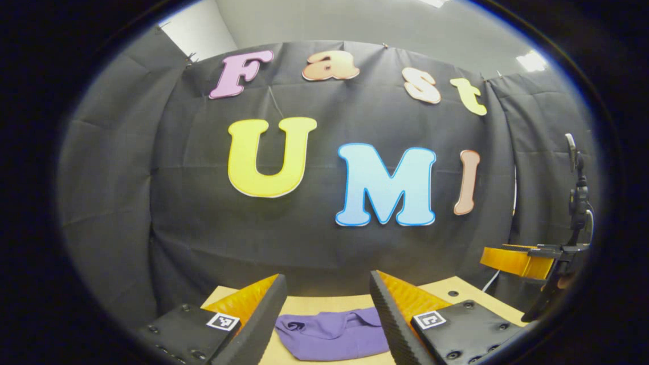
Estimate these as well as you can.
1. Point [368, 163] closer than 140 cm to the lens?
yes
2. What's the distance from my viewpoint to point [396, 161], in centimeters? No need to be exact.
~66 cm
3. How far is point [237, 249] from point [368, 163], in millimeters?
~633 mm
